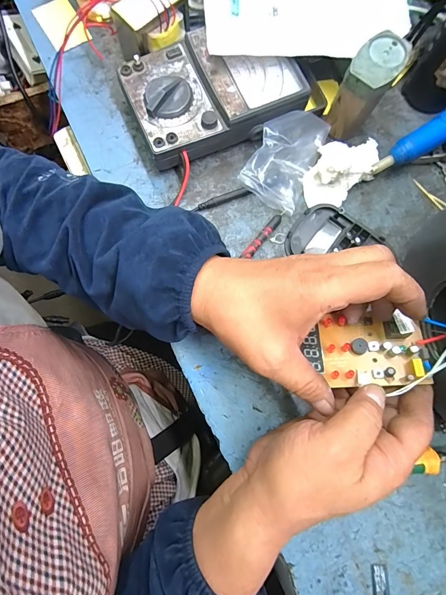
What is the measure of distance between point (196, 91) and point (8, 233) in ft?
0.731

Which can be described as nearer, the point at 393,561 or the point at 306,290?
the point at 306,290

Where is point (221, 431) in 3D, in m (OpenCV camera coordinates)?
(-0.002, 0.121, 0.302)

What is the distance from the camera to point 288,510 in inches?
8.57

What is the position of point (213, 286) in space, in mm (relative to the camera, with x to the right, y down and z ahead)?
(-8, -8, 240)

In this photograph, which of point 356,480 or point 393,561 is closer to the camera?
point 356,480

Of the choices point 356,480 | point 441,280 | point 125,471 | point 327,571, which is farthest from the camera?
point 125,471

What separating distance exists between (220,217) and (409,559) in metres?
0.346

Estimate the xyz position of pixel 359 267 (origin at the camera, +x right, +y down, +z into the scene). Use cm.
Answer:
(8.7, -2.0, 22.0)

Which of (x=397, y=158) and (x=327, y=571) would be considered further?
(x=397, y=158)

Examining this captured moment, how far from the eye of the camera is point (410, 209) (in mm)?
357

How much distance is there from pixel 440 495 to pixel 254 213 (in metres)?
0.305

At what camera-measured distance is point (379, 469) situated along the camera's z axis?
220mm

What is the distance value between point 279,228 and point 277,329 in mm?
151

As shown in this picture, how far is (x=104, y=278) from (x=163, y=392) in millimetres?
317

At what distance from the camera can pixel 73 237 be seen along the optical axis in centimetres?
26.1

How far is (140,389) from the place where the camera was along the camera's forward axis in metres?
0.494

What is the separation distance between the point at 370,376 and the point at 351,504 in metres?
0.093

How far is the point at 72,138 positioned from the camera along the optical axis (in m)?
0.391

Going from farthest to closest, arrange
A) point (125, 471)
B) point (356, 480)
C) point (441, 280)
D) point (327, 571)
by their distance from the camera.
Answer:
point (125, 471), point (327, 571), point (441, 280), point (356, 480)

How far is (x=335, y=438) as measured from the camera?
0.710ft

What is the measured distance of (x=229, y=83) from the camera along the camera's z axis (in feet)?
1.061

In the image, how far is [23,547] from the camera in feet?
0.601
